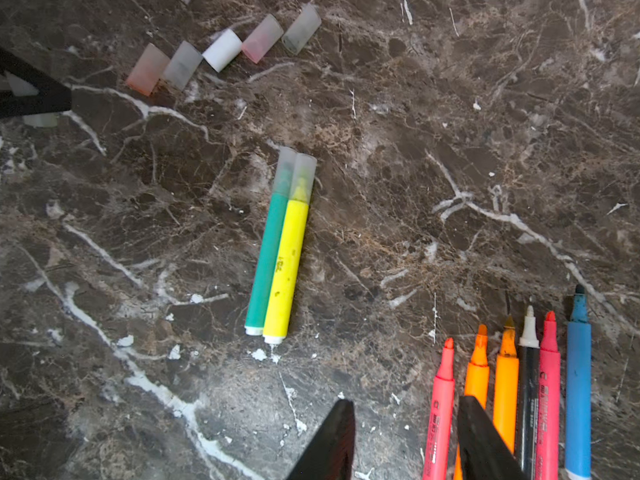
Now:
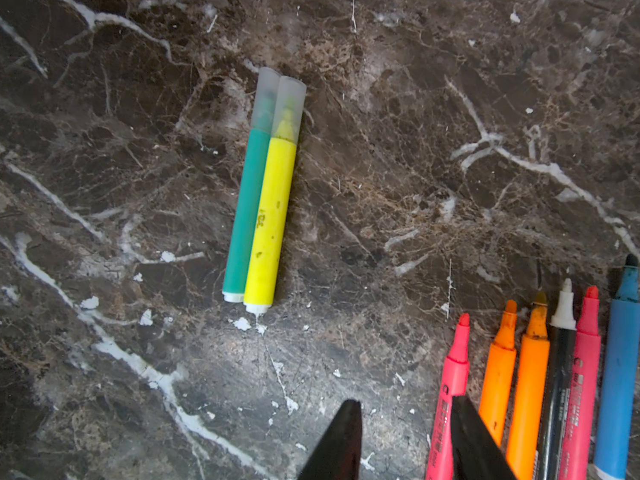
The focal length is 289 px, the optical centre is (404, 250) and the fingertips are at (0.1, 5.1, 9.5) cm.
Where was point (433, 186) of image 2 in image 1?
[418, 234]
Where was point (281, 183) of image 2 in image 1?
[296, 235]
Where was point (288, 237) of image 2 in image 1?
[300, 278]
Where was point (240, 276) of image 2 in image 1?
[260, 313]
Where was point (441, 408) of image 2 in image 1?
[433, 423]
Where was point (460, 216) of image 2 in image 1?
[441, 257]
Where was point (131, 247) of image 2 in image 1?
[165, 291]
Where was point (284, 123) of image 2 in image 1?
[299, 189]
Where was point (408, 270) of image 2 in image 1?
[400, 303]
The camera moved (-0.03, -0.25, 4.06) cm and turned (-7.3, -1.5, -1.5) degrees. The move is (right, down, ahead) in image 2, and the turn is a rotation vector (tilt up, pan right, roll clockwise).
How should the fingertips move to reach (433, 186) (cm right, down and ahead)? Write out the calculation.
Same point in image 1: (418, 234)
Lens distortion: small, but non-square pixels can throw off triangulation
Depth ≈ 18.3 cm
Right of the camera ≈ 1.8 cm
Down from the camera ≈ -3.8 cm
From the fingertips = (right, down, depth) − fingertips = (1.8, -3.8, 18.3) − (0.1, 5.1, 9.5) = (1.7, -8.9, 8.8) cm
Is that point where the fingertips would close? no
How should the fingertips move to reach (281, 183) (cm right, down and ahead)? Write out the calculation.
Same point in image 1: (296, 235)
Lens distortion: small
Corrected for the turn = (296, 235) rotated by (7.3, 1.5, 1.5) degrees = (304, 195)
Shift in x = 304 − 281 = 23 px
Pixels from centre = 304 − 404 = -100 px
Depth = (focal length × move right − pixels from centre × move ahead) ÷ shift = (289 × (-0.03) − (-100) × 4.06) ÷ 23 = (-8.67 − (-406)) ÷ 23 = 397.33 ÷ 23 = 17.3 cm
Right of the camera ≈ -7.4 cm
Down from the camera ≈ -3.7 cm
From the fingertips = (right, down, depth) − fingertips = (-7.4, -3.7, 17.3) − (0.1, 5.1, 9.5) = (-7.5, -8.8, 7.8) cm
Is that point where the fingertips would close? no
